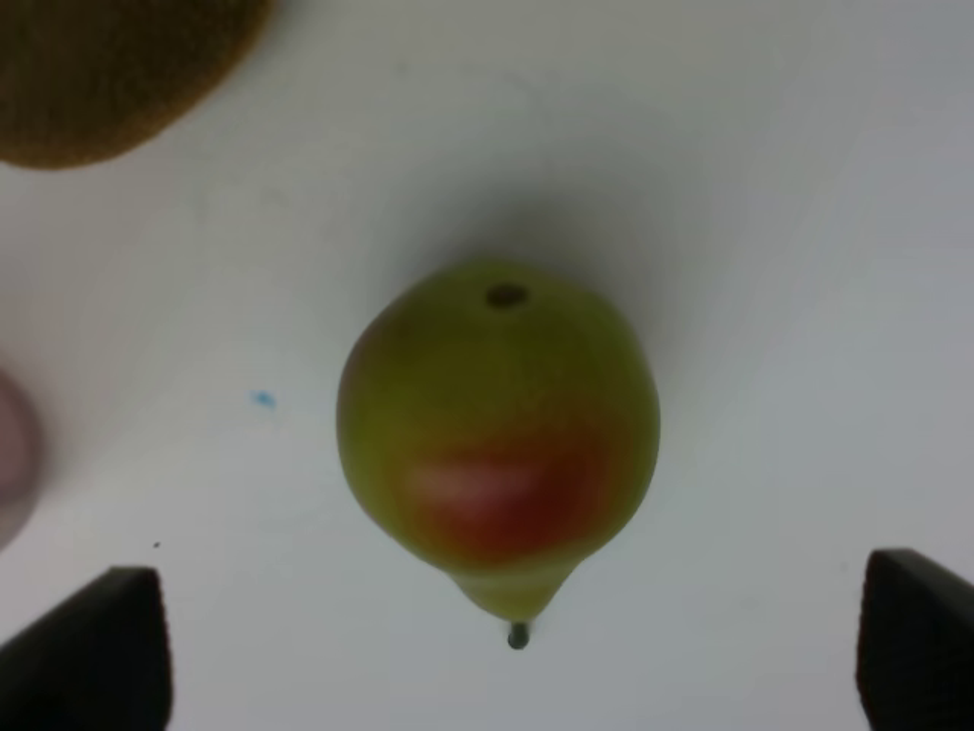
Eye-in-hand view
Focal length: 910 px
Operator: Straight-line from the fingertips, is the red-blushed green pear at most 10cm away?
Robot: yes
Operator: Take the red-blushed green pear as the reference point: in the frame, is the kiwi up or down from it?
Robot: up
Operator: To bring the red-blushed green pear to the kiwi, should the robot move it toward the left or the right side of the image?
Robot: left
